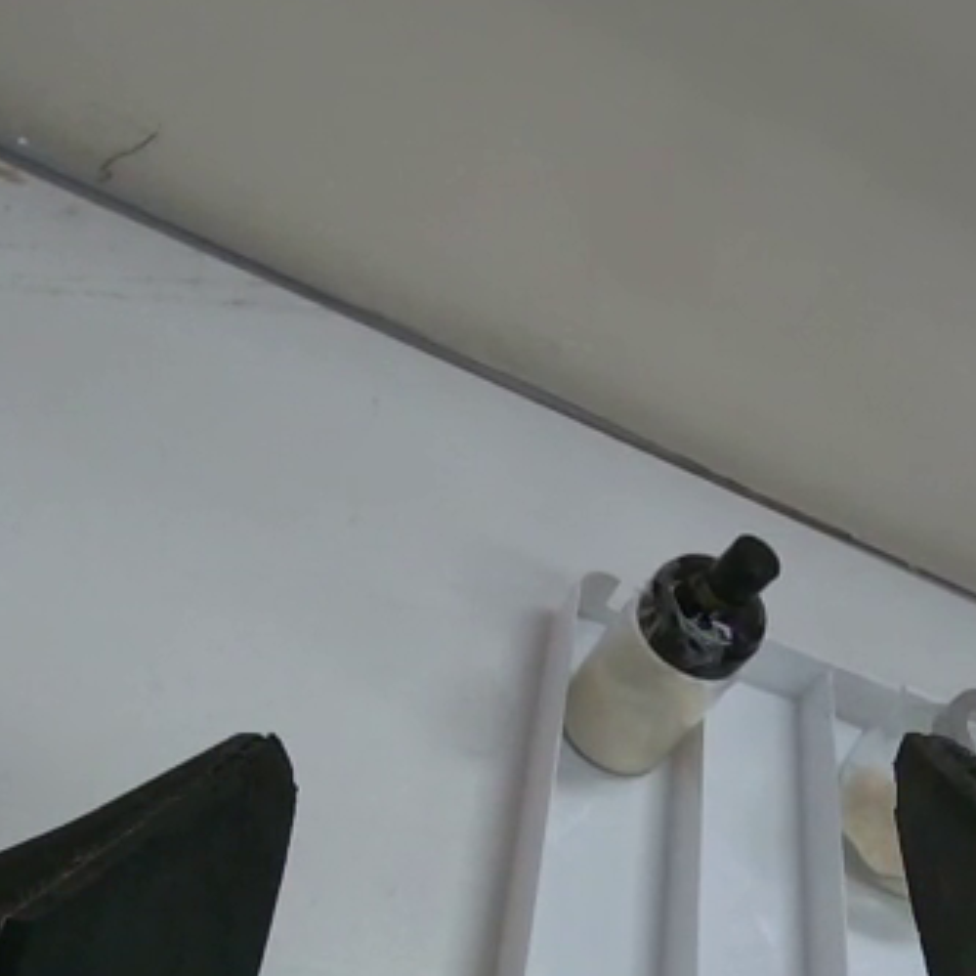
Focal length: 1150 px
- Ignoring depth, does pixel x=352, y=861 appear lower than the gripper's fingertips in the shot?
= yes
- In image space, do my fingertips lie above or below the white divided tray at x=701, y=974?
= above
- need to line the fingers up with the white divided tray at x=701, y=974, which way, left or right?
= right
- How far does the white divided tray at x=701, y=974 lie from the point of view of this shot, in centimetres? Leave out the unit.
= 53.3
